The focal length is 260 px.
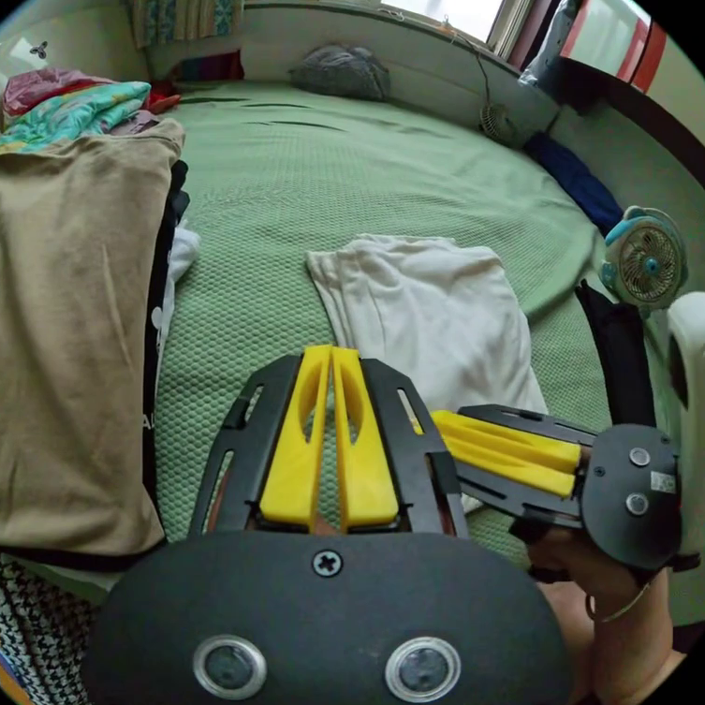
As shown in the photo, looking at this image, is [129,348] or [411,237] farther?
[411,237]

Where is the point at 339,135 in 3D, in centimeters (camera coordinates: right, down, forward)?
(-1.9, -47.5, 46.3)

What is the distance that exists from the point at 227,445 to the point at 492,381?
0.260 m

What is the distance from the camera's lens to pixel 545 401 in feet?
0.886

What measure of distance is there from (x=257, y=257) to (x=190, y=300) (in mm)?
79

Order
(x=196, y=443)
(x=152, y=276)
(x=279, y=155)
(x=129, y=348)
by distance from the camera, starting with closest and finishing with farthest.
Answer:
(x=129, y=348) < (x=152, y=276) < (x=196, y=443) < (x=279, y=155)

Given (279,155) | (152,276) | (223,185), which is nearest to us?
(152,276)

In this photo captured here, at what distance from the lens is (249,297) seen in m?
0.226

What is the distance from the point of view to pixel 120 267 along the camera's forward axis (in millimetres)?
118

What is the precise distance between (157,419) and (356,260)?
231mm

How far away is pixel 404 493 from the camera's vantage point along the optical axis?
65 mm

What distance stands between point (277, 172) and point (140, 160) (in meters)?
0.252

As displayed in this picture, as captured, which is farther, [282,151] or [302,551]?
[282,151]

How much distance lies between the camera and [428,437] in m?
0.081

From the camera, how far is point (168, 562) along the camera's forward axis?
0.037 m

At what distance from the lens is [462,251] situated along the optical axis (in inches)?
12.05

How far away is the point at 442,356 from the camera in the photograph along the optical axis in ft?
0.810

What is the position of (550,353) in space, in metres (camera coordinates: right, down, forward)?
(0.271, -0.001, 0.304)

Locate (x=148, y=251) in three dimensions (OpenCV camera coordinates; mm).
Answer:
(-130, -68, 131)

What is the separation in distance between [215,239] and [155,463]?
0.229 m

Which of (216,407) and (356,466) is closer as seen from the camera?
(356,466)

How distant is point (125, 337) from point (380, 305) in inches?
8.39

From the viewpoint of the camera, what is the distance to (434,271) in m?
0.281
